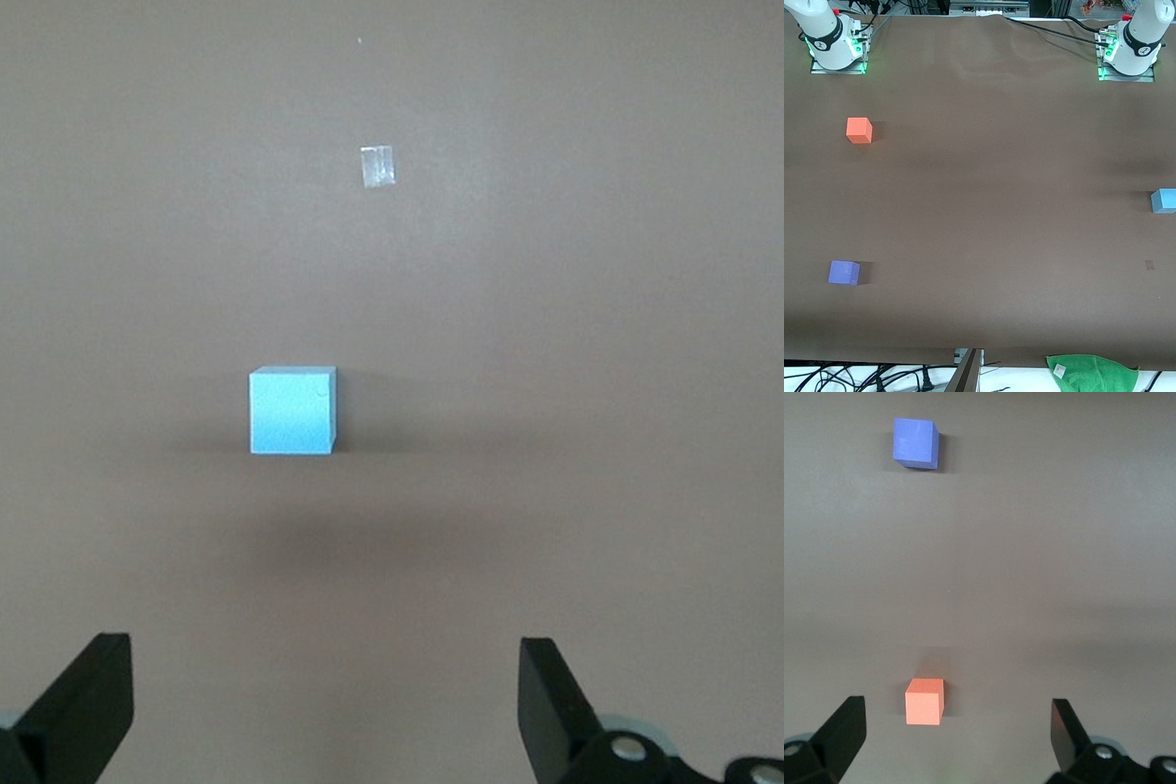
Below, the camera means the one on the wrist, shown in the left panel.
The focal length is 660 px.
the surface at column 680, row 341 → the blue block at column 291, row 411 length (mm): 317
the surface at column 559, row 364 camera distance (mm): 538
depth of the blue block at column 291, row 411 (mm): 480
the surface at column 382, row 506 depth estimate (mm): 555
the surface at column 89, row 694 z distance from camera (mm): 124
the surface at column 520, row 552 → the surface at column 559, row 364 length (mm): 164
